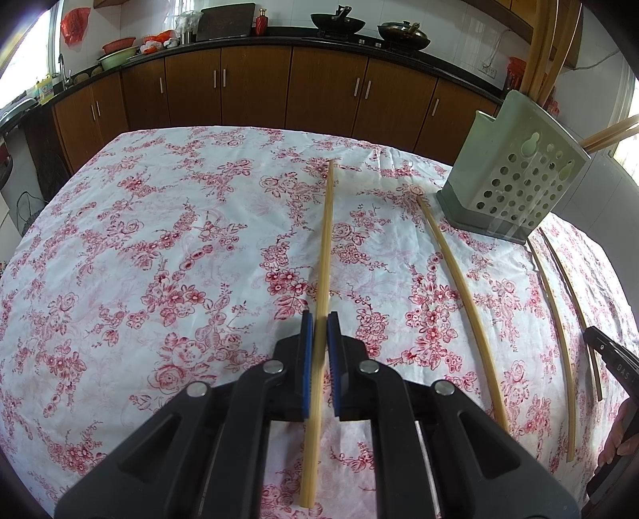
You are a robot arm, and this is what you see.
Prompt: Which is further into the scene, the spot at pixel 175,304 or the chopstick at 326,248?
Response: chopstick at 326,248

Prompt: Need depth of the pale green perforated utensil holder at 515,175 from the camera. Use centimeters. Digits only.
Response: 15.2

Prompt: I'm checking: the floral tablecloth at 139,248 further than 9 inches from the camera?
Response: no

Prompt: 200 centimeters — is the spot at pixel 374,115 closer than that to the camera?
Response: yes

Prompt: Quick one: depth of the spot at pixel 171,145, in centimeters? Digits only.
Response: 23.6

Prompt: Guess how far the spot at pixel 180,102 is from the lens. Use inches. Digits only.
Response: 41.3

